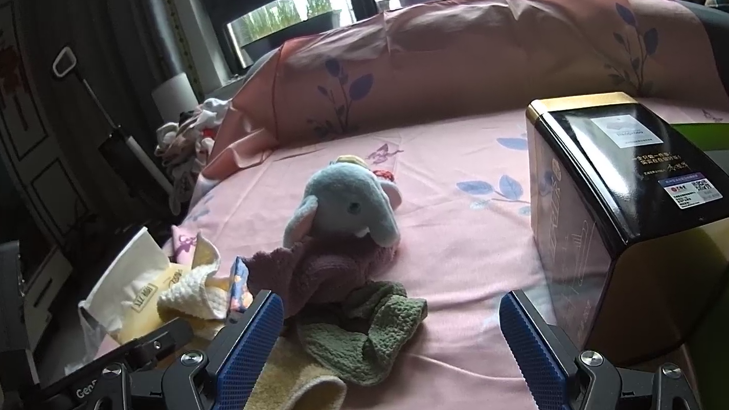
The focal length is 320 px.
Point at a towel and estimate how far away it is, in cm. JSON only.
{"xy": [319, 269], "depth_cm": 21.6}
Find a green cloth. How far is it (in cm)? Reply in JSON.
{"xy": [356, 336], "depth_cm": 20.8}
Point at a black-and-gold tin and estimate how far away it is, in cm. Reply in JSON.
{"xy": [643, 228], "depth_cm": 8.6}
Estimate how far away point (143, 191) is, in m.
1.04
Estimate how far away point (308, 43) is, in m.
0.60
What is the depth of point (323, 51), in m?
0.57
